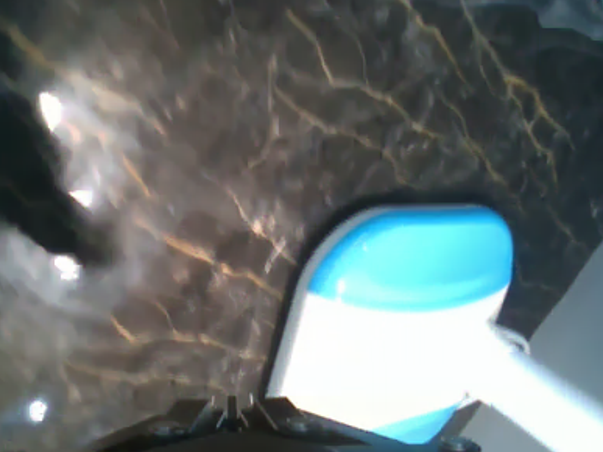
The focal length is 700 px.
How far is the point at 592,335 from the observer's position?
25.50 inches

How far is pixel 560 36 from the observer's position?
40.1cm

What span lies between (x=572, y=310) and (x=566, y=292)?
3.1 centimetres

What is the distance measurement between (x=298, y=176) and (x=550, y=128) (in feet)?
0.613

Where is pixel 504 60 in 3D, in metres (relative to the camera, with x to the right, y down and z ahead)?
(0.106, -0.087, 0.380)

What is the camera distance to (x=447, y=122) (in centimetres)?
37.5

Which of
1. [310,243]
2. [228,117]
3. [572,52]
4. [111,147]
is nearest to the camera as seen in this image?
[111,147]

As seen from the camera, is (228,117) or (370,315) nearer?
(228,117)

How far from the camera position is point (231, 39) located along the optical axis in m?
0.274

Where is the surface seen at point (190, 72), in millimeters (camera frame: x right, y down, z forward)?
(-43, -59, 269)

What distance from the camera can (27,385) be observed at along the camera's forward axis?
28.4 centimetres

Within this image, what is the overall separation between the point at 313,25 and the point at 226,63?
4.3 cm

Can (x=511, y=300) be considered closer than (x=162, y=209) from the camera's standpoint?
No

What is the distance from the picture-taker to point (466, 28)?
35.2 cm

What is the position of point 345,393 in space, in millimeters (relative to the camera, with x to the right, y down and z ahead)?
(23, 88, 374)

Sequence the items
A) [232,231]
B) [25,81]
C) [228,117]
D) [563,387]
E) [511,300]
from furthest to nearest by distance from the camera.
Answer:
[511,300], [563,387], [232,231], [228,117], [25,81]

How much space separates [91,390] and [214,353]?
64 mm

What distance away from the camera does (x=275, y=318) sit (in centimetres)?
36.0

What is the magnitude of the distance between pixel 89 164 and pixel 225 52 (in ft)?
0.226

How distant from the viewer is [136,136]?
0.874ft

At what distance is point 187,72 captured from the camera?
0.268 meters

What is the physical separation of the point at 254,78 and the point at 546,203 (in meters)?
0.256

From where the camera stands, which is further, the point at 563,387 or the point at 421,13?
the point at 563,387
